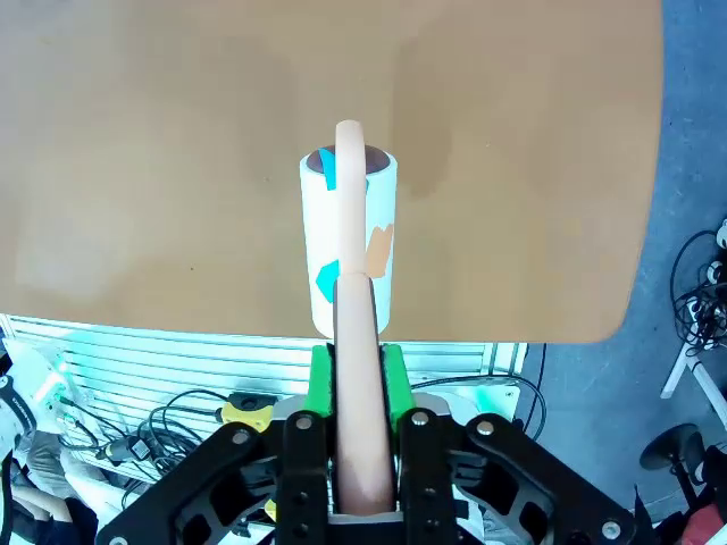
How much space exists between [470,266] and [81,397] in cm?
76.3

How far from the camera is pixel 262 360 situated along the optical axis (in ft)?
1.765

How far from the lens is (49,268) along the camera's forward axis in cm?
45.0

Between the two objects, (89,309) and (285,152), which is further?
(89,309)

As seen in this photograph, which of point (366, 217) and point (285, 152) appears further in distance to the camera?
point (285, 152)

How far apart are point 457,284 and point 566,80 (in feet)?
0.715

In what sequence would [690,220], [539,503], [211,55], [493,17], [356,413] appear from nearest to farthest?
[539,503], [356,413], [493,17], [211,55], [690,220]

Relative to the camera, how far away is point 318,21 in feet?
0.969

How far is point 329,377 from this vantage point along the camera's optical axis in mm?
136

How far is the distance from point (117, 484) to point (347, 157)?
109.5 centimetres

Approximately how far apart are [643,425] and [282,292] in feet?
6.602

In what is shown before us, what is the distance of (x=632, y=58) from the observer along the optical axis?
27.1 cm

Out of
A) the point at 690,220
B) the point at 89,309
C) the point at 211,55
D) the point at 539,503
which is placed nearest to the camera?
the point at 539,503

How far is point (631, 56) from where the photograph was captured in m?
0.270

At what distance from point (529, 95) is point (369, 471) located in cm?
32.1

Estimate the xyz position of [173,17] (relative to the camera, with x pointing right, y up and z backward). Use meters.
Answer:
(-0.180, 0.247, -0.301)

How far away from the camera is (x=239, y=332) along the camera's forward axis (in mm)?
450

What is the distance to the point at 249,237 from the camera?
0.396 m

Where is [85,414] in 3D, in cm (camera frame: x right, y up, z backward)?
(-56.4, -27.3, -66.6)

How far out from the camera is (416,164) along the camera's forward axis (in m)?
0.345

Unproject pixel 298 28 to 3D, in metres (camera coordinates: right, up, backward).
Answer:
(-0.056, 0.213, -0.300)

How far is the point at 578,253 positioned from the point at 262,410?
0.454 m

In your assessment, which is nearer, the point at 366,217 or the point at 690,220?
the point at 366,217
